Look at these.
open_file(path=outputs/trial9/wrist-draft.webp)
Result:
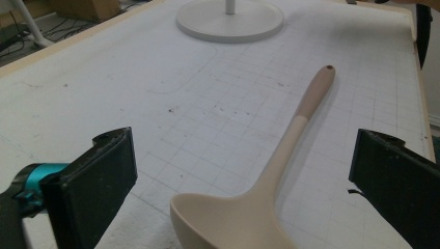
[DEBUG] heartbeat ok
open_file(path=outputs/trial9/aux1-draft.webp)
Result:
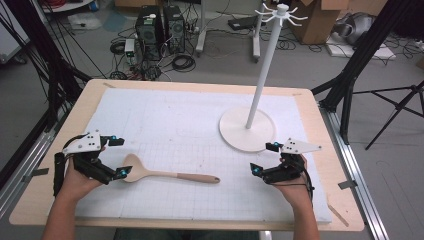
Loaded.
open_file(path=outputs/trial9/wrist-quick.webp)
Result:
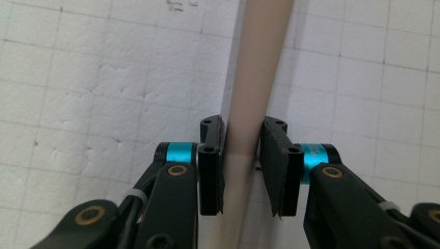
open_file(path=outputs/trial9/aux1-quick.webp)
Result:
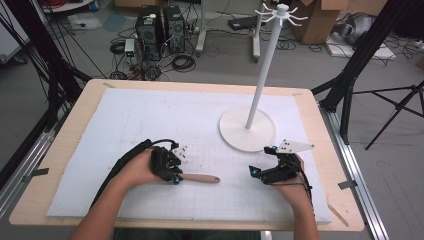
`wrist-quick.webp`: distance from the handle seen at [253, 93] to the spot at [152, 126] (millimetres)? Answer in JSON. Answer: {"value_mm": 52}
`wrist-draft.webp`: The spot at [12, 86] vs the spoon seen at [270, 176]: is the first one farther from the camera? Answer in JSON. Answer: {"value": true}
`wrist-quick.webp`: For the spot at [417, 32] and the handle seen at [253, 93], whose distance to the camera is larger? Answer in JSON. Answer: {"value": "spot at [417, 32]"}
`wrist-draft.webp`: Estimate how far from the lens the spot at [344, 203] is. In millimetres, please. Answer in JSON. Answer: {"value_mm": 178}
